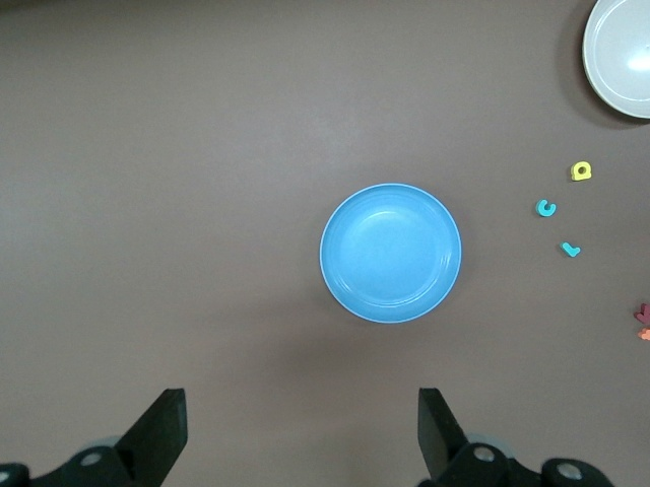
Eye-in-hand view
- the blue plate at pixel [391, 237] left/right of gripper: right
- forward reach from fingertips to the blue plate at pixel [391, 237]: 40.6 cm
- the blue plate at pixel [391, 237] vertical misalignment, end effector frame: up 4.1 cm
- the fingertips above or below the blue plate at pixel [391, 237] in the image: below
